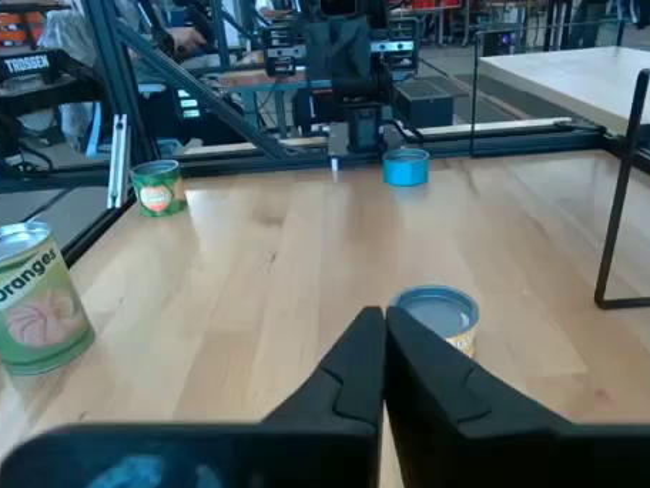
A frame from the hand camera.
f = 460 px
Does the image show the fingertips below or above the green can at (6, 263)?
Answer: The fingertips appear below the green can at (6, 263) in the image.
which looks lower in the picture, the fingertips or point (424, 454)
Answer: Point (424, 454) is lower in the picture.
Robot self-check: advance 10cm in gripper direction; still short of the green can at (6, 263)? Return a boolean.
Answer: true
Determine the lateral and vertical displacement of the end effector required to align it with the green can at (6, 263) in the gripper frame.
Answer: The alignment correction needed for the green can at (6, 263) in the tool frame is 24.4cm to the left and 6.3cm down.
